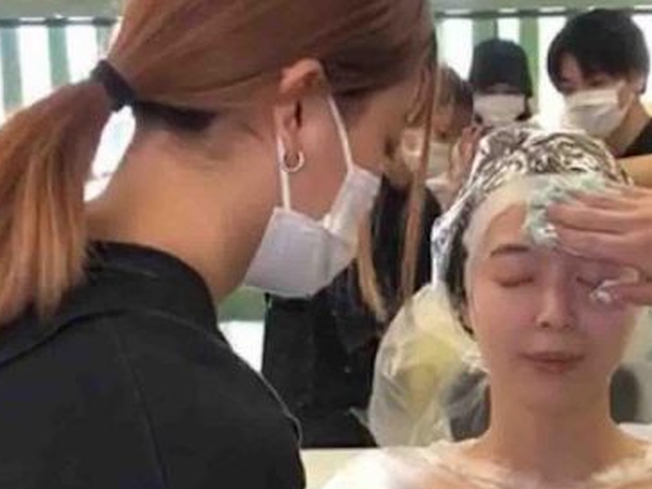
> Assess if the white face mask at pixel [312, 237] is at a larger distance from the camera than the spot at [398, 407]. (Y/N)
N
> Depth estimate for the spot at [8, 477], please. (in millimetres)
Estimated at 1676 millimetres.
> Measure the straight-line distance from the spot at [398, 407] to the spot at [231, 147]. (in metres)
They're about 1.276 metres apart.
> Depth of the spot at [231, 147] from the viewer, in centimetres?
It's roughly 184.1 centimetres from the lens.
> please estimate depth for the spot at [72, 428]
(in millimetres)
Somewhere near 1684 millimetres.
